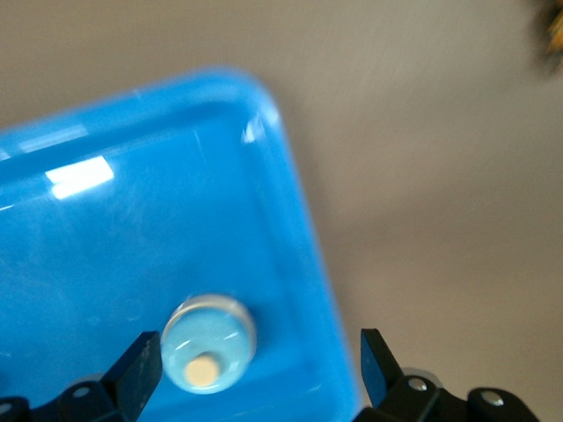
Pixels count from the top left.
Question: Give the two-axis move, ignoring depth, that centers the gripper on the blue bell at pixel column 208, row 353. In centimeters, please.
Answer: That's 3.6cm left and 3.5cm down.

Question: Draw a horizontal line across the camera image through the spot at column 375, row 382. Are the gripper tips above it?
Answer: Yes.

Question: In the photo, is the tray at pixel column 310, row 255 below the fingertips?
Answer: No.

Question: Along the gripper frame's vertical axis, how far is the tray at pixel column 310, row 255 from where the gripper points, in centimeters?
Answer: That's 2.7cm up, gripper frame.

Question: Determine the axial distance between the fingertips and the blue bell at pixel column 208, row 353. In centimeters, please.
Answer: That'd be 4.6cm.

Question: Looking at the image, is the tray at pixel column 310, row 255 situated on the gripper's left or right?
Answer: Right, judging by the image.

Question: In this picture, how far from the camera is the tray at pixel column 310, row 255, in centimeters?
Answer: That's 21.3cm.

